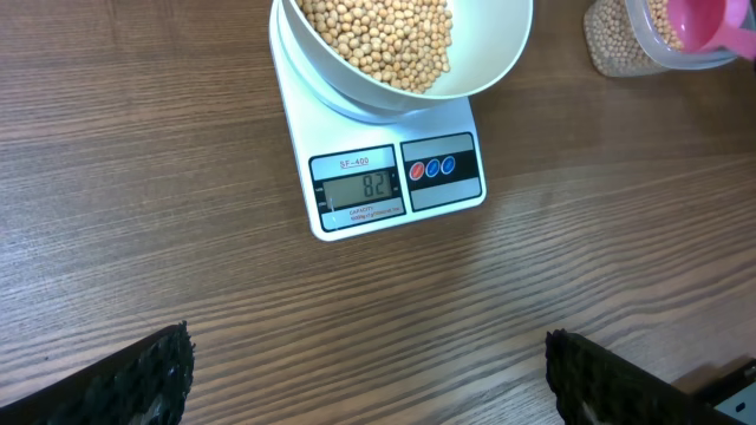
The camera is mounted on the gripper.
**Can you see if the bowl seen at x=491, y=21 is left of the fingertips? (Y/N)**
N.

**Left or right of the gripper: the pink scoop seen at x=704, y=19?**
right

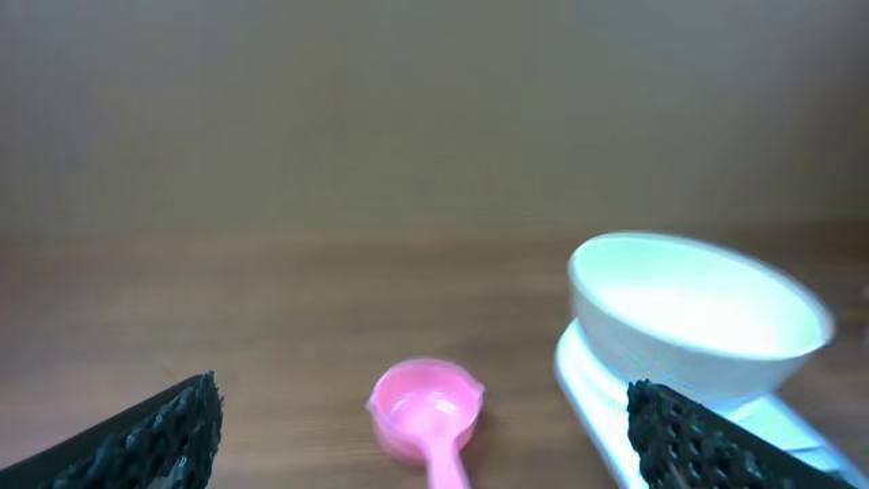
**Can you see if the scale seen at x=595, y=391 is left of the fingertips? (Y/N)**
N.

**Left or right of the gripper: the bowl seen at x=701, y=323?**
right

